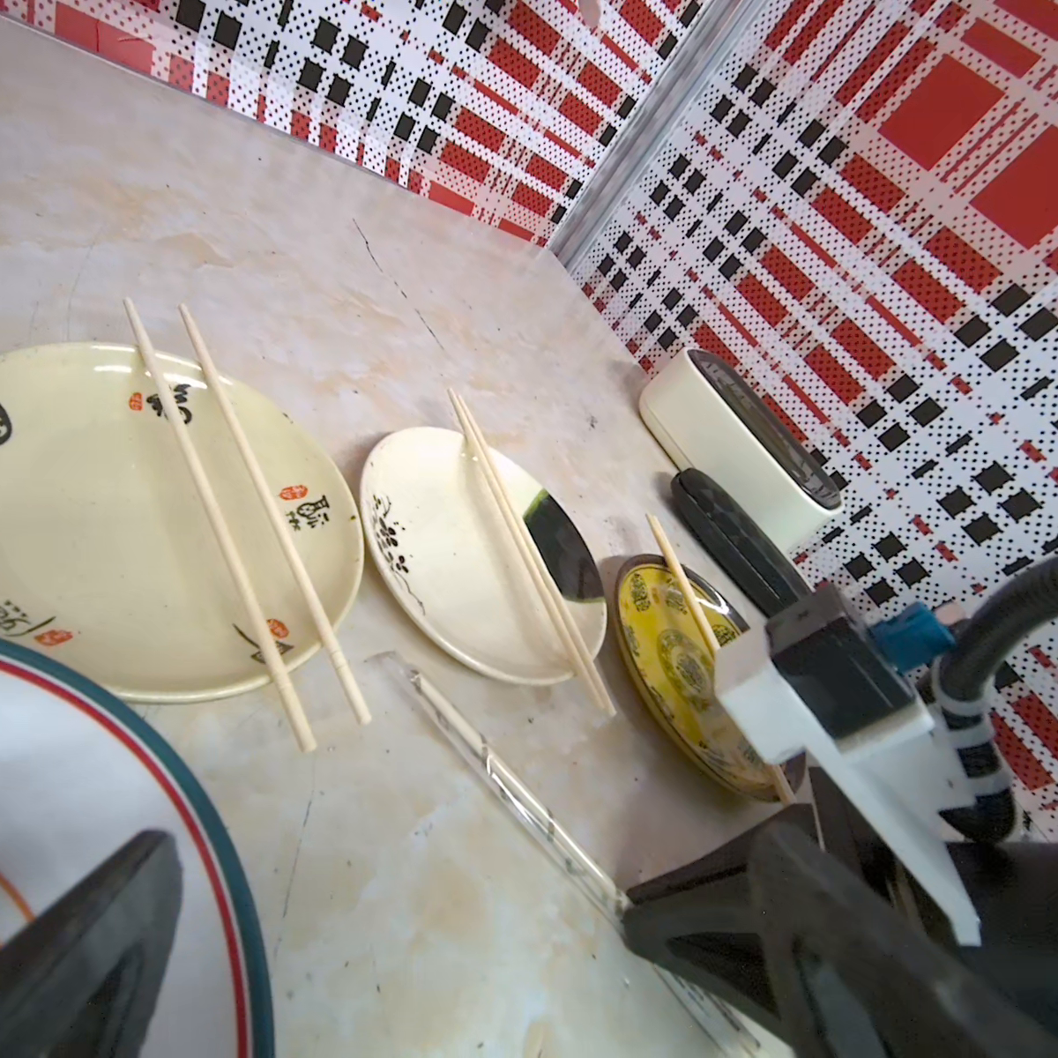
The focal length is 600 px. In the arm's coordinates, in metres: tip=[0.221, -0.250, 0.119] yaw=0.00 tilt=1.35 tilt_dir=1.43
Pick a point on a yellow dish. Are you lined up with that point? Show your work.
Yellow dish: pixel (667, 663)
Going straight down, the gripper lands at: (267, 992)
Offset right in the image ≈ 0.209 m
Offset up in the image ≈ 0.178 m
Image right, in the arm's axes = (cos(yaw), sin(yaw)) = (cos(0.00), sin(0.00)) = (1.000, 0.000)
Image up, in the arm's axes = (-sin(yaw), cos(yaw)) = (0.000, 1.000)
Move = offset right × image right + offset up × image up = 0.209 × (1.000, 0.000) + 0.178 × (0.000, 1.000) = (0.209, 0.178) m
Goal = tip + move = (0.221, -0.250) + (0.209, 0.178) = (0.430, -0.072) m
Length of the move = √(0.209² + 0.178²) = 0.275 m
Lined up (within 0.02 m)? 0.275 ≥ 0.02, so no
